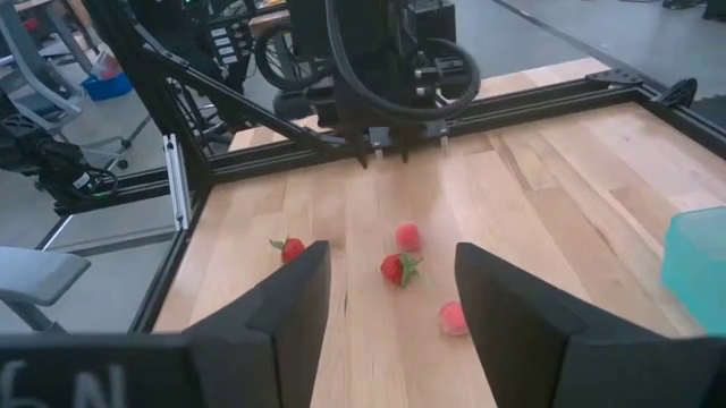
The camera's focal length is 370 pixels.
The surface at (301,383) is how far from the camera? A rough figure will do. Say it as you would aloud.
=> seventy-five millimetres
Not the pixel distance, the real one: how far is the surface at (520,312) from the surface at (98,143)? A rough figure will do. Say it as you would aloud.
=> three thousand seven hundred twelve millimetres
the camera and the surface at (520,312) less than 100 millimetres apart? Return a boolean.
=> true
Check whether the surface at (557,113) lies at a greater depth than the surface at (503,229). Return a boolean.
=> true
